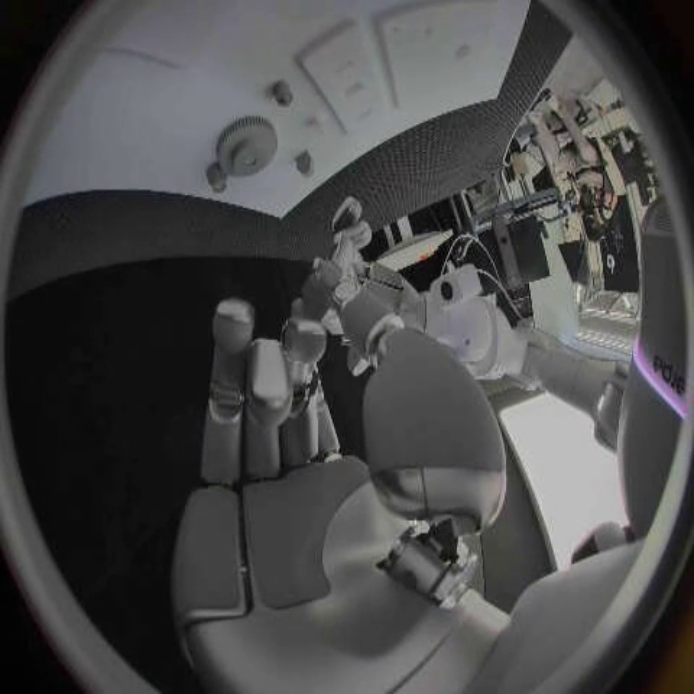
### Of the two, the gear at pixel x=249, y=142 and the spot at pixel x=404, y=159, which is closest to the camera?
gear at pixel x=249, y=142

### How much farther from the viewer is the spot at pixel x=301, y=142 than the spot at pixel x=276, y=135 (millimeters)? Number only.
24

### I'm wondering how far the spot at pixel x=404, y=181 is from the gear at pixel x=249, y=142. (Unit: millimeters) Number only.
339

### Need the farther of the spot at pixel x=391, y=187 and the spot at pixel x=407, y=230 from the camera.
spot at pixel x=407, y=230

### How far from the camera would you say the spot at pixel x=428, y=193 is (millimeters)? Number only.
435

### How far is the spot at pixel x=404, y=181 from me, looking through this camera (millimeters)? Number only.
347

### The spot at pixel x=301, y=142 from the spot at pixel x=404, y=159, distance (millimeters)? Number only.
200

